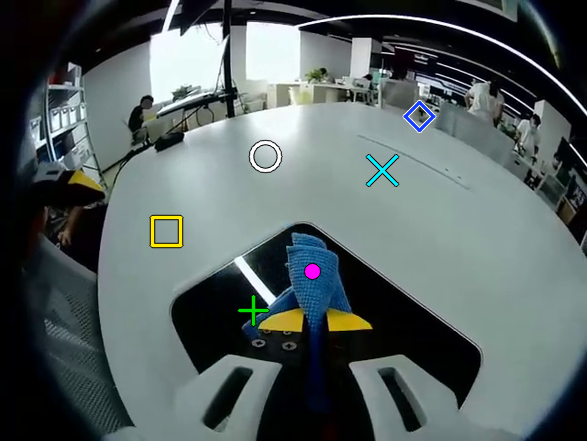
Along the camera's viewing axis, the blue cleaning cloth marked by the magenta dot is 11 centimeters out.
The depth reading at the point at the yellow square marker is 19 centimeters.
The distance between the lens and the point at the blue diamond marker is 146 centimeters.
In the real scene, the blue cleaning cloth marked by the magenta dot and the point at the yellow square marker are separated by 19 centimeters, point to point.
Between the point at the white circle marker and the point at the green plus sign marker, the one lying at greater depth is the point at the white circle marker.
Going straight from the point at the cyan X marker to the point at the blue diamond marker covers 183 centimeters.
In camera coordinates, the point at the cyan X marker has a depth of 30 centimeters.
